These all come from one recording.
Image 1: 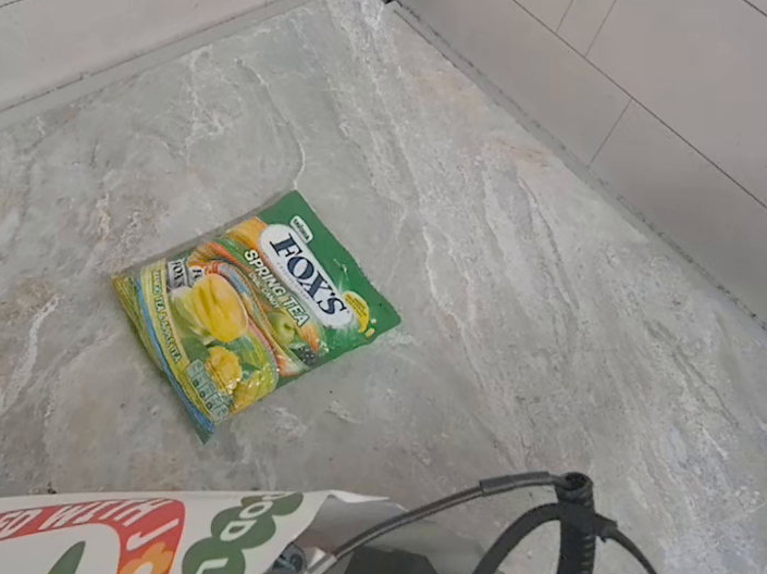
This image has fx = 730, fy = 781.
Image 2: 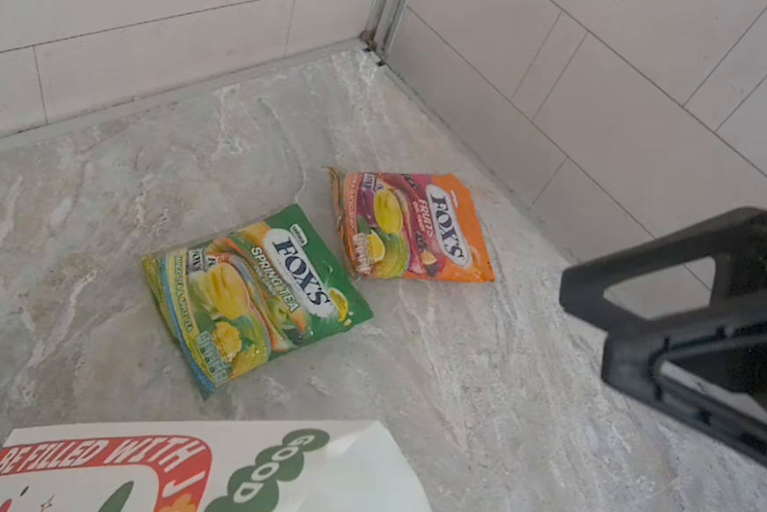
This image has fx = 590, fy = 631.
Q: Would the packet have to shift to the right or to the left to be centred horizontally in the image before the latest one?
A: right
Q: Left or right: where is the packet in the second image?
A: left
